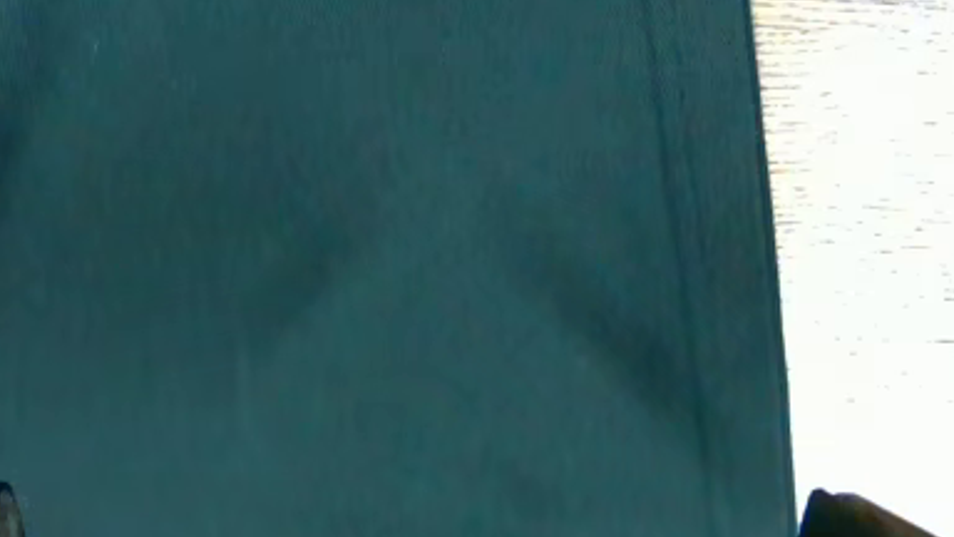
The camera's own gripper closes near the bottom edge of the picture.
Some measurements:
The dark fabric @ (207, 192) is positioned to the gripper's left.
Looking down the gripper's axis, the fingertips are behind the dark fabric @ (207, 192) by 10.4 cm.
